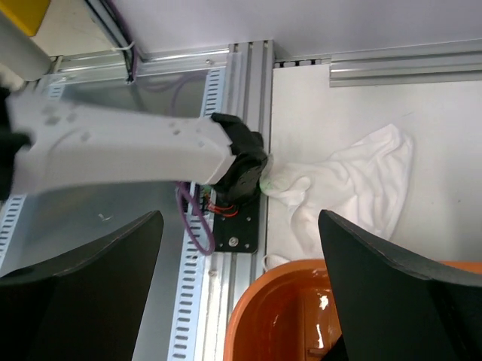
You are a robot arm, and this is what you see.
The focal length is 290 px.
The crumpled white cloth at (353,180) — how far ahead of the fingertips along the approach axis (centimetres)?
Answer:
19.0 centimetres
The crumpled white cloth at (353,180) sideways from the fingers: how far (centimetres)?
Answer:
16.1 centimetres to the right
